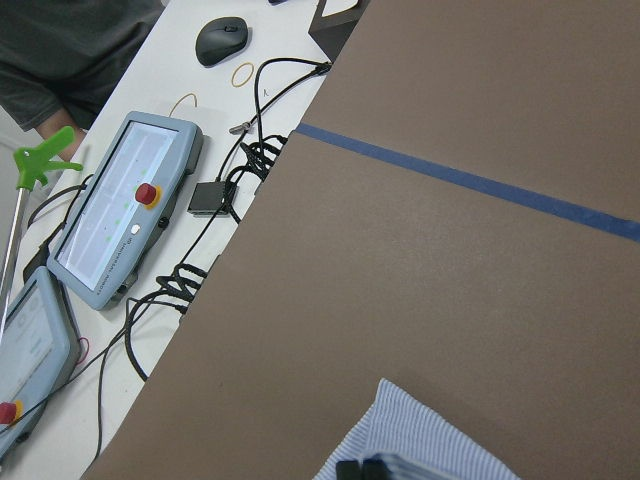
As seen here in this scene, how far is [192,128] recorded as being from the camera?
668mm

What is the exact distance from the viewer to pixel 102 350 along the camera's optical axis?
2.094 feet

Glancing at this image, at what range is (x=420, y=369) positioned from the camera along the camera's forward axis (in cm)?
27.3

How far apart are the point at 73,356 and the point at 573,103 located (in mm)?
668

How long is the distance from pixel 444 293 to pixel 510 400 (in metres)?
0.07

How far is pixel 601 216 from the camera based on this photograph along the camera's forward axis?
251 millimetres

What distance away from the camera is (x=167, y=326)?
0.58 meters

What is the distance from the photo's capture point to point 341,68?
0.42 metres

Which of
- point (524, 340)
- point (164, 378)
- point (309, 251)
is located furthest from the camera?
point (164, 378)

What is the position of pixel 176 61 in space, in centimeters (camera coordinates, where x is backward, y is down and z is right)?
(-85.4, -32.7, -26.8)

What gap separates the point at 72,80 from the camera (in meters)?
1.13

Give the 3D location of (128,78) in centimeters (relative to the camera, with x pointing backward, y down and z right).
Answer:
(-94.4, -32.7, -39.4)

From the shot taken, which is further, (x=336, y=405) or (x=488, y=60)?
(x=488, y=60)

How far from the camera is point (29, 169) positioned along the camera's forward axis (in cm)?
80.4

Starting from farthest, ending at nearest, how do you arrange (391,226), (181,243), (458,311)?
(181,243), (391,226), (458,311)

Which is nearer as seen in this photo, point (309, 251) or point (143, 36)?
point (309, 251)

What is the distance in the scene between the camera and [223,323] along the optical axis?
1.249 ft

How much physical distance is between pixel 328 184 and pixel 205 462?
228mm

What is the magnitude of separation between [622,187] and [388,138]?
0.16m

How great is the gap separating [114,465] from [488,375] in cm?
31.9

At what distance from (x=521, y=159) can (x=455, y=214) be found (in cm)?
5.2

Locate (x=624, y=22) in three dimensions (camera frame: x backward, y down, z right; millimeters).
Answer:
(-287, -135, 189)

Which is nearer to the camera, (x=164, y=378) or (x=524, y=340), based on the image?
(x=524, y=340)
